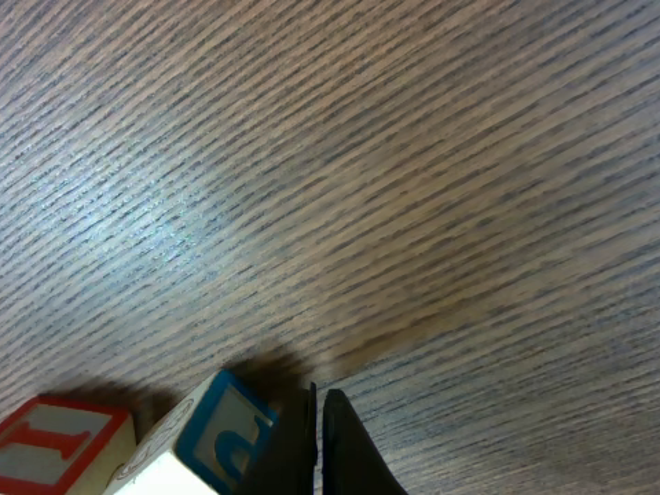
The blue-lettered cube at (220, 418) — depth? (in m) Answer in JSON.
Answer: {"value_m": 0.096}
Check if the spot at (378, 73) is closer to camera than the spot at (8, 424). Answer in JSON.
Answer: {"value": true}
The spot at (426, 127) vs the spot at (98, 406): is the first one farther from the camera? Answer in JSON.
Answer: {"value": false}
